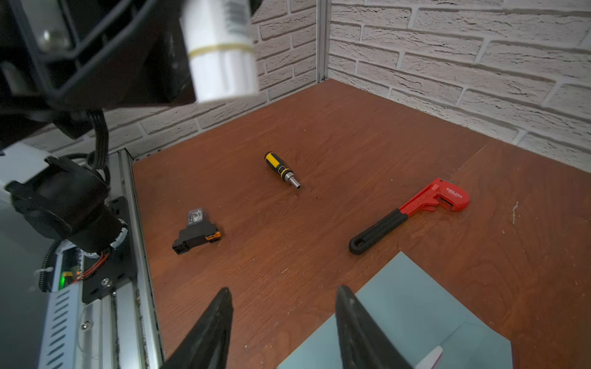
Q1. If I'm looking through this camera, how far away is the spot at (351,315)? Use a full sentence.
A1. The spot at (351,315) appears at a camera distance of 7.4cm.

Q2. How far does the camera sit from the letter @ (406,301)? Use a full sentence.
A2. The distance between the lens and the letter @ (406,301) is 26.3cm.

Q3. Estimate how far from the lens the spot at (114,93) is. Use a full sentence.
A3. The spot at (114,93) lies at roughly 9.2cm from the camera.

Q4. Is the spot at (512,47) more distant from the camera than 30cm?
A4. Yes.

